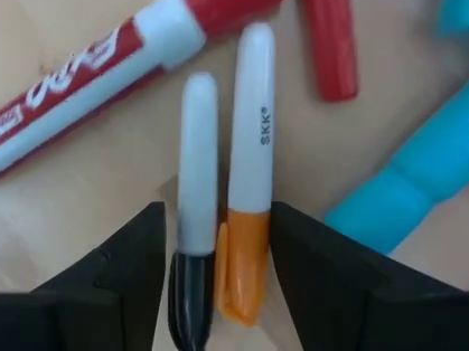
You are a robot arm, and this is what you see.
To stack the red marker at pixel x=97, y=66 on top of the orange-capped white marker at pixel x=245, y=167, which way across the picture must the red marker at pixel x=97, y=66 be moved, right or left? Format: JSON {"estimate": "right"}
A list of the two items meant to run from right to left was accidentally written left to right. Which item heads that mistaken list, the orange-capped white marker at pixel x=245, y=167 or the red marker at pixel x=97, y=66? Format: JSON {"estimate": "the red marker"}
